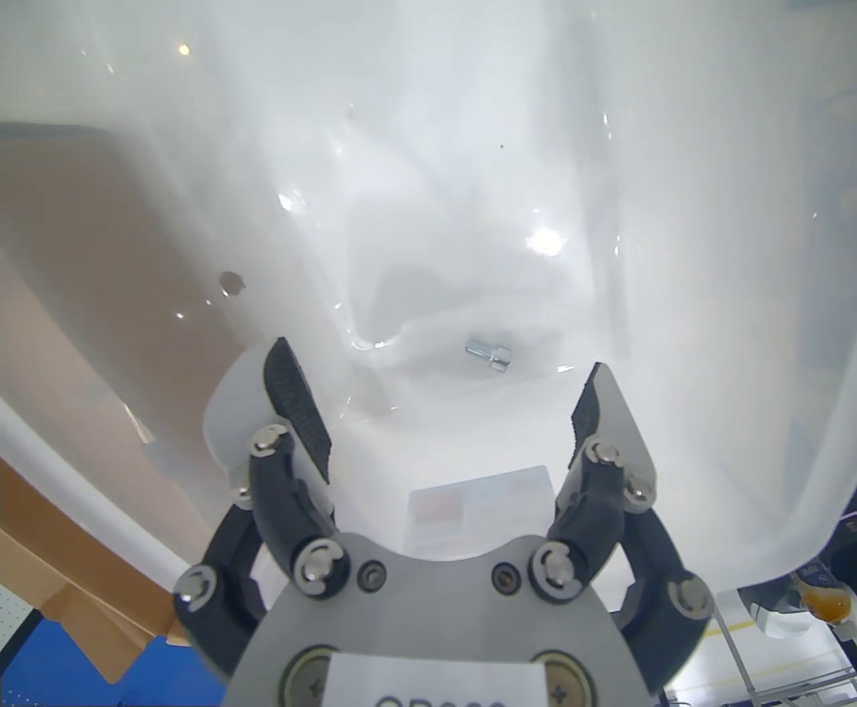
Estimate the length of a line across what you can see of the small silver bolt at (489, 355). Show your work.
Real size ≈ 2.4 cm
Endpoints: (465, 348), (510, 362)
Size in the image = sqrt((510 - 465)^2 + (362 - 348)^2) = 47 px
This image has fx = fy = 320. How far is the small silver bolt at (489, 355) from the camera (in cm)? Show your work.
Distance from the camera = focal length * real size / size in the image = 320 * 2.4 / 47 = 16.3 cm
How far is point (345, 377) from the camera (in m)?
0.178
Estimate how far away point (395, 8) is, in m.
0.098
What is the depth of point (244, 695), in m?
0.045
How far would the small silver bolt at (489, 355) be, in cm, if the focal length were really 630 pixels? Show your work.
Distance from the camera = focal length * real size / size in the image = 630 * 2.4 / 47 = 32.2 cm
